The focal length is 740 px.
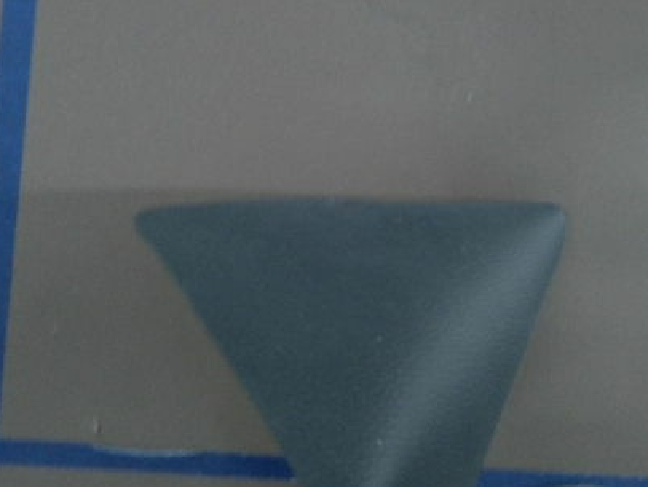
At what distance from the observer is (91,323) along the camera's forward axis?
9.53 inches

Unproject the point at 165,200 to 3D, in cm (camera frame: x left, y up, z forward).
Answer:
(5.2, 1.4, 24.1)

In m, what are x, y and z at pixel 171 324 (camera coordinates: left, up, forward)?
(0.051, -0.027, 0.248)

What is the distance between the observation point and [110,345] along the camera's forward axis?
24.5cm

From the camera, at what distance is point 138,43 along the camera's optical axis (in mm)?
231

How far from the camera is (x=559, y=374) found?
0.274m

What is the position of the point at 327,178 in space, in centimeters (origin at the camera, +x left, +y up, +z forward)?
(-0.1, 2.2, 25.1)

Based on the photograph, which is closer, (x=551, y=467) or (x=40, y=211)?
(x=40, y=211)

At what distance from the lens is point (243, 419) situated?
0.259 m

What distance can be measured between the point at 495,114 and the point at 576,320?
8.1cm

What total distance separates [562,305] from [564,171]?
4.9 centimetres

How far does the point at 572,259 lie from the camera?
10.60 inches

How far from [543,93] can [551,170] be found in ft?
0.090

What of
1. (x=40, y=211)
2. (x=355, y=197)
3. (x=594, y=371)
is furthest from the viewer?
(x=594, y=371)

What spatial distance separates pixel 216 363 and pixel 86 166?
0.258 ft

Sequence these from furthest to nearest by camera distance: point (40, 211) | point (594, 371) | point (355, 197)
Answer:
point (594, 371) → point (355, 197) → point (40, 211)

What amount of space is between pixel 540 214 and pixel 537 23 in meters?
0.067

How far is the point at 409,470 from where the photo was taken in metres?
0.230

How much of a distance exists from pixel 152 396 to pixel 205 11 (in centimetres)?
12.9

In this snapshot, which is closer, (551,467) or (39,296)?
(39,296)

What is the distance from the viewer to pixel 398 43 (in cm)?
24.9

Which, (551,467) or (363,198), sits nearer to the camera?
(363,198)

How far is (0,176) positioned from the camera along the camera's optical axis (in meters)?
0.229
